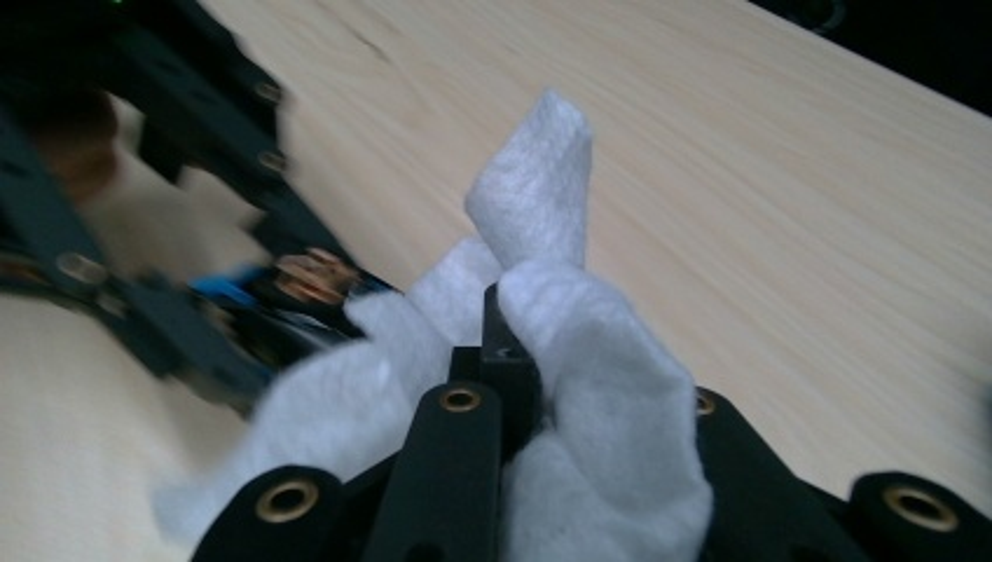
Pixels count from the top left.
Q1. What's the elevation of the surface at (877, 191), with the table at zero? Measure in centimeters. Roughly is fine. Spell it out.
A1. zero centimetres

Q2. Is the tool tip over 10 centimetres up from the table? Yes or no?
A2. no

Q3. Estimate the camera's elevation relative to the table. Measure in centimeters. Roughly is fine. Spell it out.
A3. sixteen centimetres

